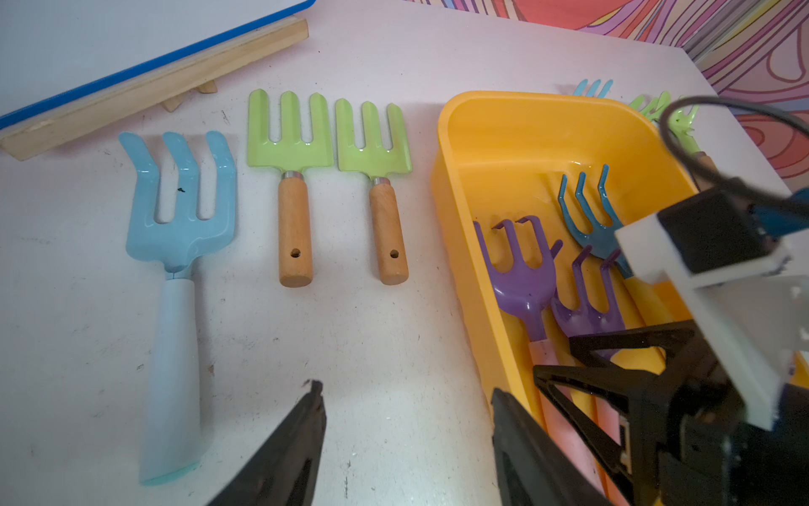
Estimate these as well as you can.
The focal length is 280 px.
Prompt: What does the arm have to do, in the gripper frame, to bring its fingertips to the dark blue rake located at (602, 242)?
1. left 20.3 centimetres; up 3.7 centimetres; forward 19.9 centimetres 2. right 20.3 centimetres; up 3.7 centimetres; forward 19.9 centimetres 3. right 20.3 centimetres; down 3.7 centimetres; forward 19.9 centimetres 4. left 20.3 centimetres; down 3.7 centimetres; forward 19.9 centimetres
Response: 3

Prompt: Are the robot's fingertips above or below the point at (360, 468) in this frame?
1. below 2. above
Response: 2

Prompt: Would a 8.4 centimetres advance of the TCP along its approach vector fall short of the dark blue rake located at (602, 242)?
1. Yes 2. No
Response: 1

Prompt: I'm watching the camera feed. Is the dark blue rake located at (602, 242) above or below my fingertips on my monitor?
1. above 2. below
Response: 1

